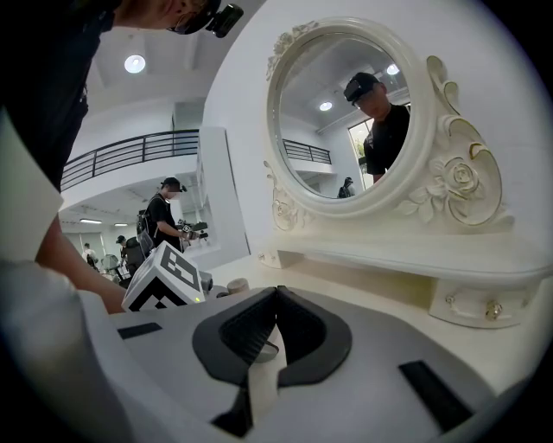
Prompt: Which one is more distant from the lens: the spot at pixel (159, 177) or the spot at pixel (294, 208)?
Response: spot at pixel (159, 177)

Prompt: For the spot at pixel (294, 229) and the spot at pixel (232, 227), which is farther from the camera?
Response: spot at pixel (232, 227)

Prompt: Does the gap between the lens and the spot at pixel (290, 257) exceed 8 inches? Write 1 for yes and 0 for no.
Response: 1

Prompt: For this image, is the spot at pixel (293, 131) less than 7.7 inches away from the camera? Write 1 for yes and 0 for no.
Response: 0

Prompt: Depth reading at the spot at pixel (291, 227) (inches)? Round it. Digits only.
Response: 19

